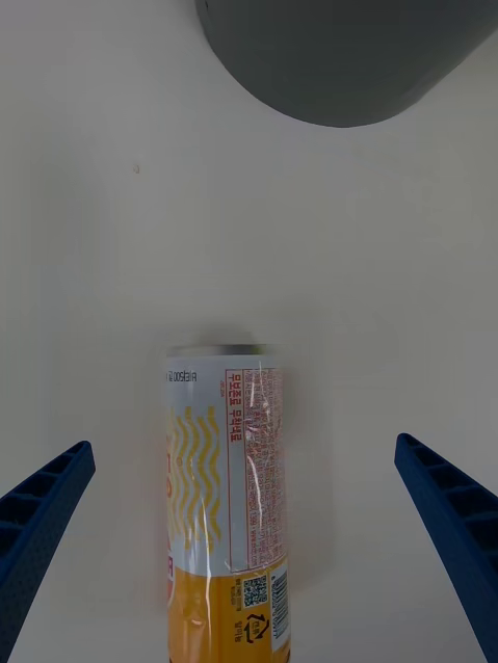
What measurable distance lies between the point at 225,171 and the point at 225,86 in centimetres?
5.1

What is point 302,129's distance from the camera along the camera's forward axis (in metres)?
0.233

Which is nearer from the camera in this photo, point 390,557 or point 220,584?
point 220,584

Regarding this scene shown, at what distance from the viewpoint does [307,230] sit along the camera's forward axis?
0.226 m

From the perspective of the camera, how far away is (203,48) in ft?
0.748

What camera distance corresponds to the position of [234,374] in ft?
0.524

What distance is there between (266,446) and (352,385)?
0.244ft

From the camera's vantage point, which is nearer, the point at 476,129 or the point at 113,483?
the point at 113,483

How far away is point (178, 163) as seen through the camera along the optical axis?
0.219m

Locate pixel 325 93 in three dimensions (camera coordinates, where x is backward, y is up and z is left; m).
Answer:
(-0.207, 0.121, -0.039)

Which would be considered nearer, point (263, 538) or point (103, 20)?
point (263, 538)

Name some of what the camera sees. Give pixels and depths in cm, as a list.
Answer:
- gray bin (343,56): 18.0 cm

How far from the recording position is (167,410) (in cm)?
17.1

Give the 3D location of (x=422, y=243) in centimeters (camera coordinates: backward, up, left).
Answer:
(-23.5, 5.1, -10.0)

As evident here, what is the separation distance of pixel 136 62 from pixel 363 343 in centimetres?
19.6

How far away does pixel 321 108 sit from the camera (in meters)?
0.220

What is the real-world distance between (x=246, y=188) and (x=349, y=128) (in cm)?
7.4

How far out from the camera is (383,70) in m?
0.188
